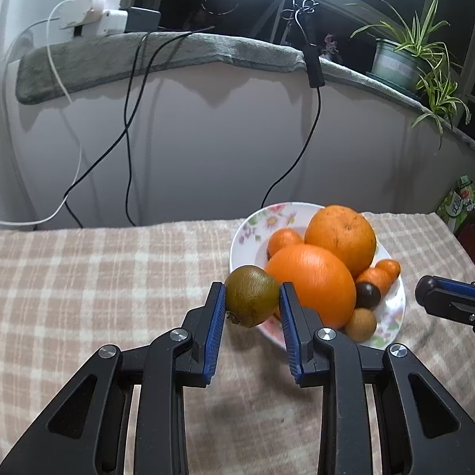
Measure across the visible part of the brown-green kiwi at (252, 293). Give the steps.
True size ≈ 3.3 cm
Edge pixels: (252, 265), (252, 327)
Size in pixels = 327 - 265 = 62 px
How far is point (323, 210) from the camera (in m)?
0.228
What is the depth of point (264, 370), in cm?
16.0
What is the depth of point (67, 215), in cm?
35.8
